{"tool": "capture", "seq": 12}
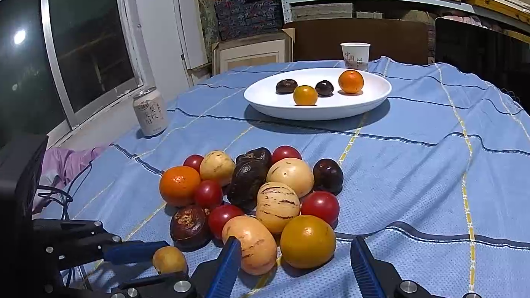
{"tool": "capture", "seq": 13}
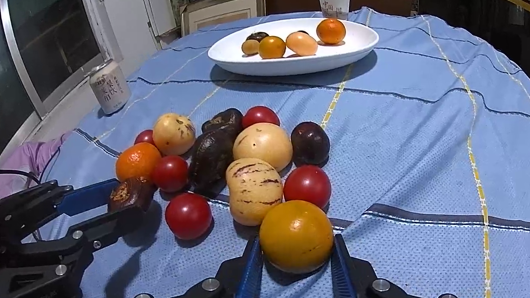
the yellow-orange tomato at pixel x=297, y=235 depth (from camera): 0.104 m.
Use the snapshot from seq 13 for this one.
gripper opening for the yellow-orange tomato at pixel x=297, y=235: 0.036 m.
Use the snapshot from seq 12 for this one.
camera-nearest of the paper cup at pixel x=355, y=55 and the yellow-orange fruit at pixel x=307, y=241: The yellow-orange fruit.
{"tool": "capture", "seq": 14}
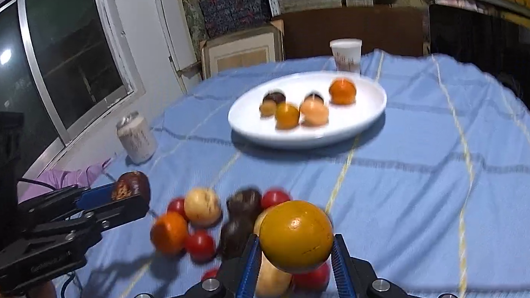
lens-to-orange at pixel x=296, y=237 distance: 0.103 m.
